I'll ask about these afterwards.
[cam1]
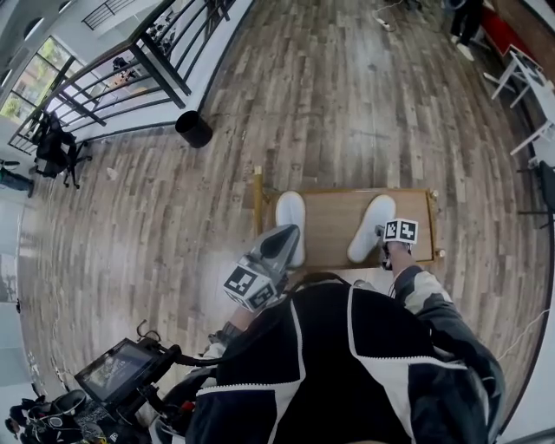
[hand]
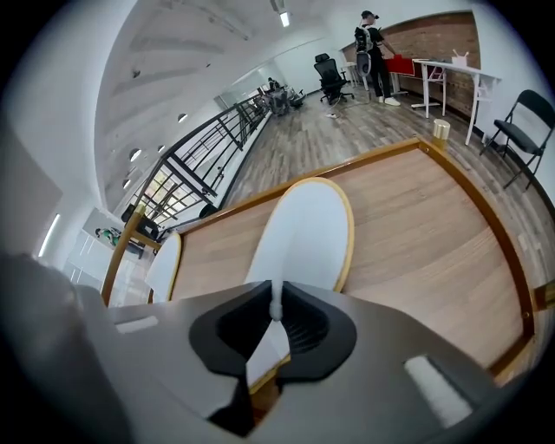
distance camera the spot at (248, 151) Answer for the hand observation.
2.57 m
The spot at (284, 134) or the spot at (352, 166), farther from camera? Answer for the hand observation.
the spot at (284, 134)
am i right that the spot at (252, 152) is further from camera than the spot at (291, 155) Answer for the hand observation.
yes
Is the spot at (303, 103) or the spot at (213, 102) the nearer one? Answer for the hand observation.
the spot at (303, 103)
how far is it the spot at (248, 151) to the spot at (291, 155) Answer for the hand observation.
1.34 m
